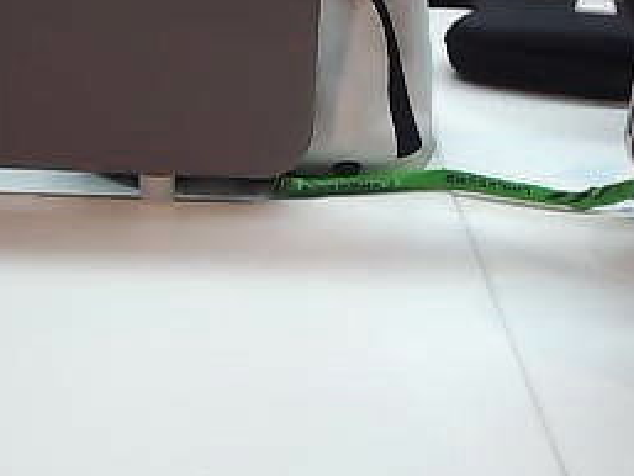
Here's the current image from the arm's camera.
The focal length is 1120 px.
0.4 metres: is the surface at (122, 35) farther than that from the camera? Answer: Yes.
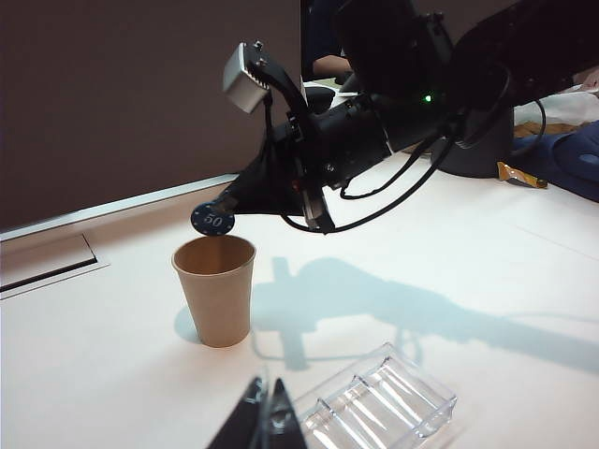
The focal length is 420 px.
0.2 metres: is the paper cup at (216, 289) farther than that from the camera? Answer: Yes.
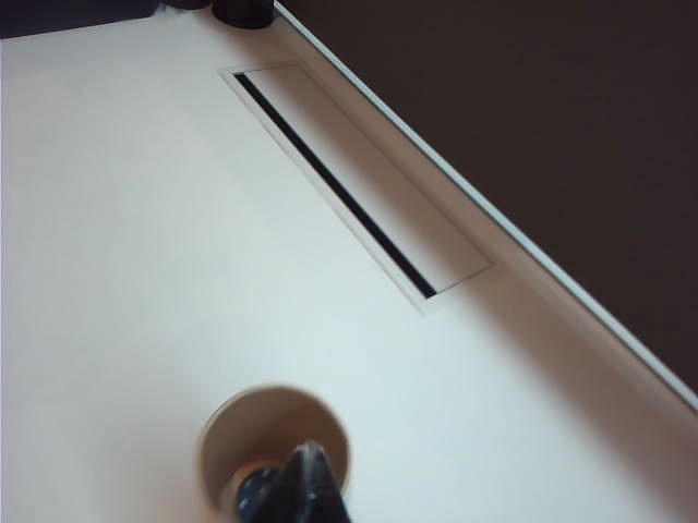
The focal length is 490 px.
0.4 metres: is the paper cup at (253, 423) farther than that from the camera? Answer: No.
